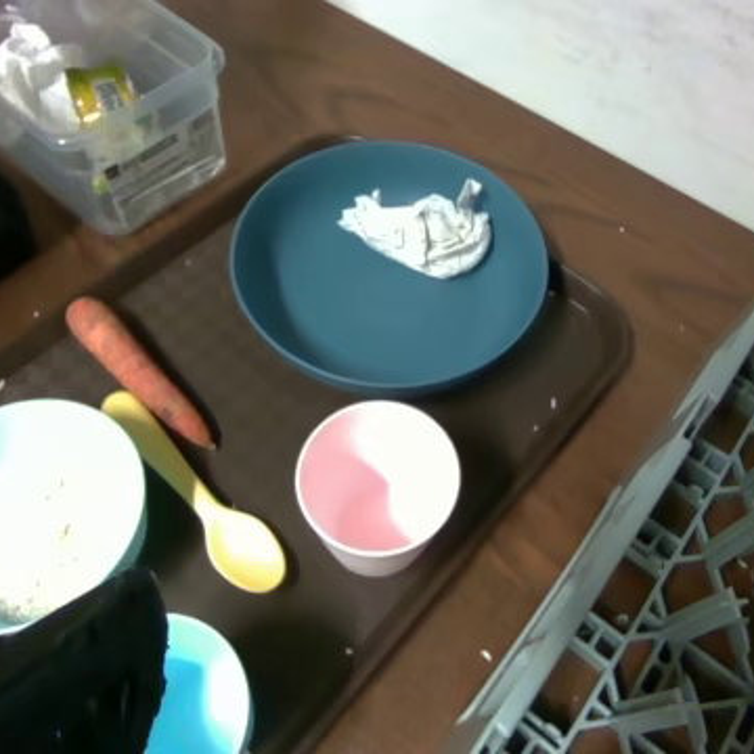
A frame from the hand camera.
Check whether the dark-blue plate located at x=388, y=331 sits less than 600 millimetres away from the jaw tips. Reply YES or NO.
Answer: YES.
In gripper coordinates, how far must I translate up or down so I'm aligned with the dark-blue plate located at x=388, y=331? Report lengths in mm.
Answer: down: 93
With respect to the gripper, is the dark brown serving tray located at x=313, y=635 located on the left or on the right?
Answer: left
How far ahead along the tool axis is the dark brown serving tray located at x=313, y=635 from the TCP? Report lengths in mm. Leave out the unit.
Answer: 195
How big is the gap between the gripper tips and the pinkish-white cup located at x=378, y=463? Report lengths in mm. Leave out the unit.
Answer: 276
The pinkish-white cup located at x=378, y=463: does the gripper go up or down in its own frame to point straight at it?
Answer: down
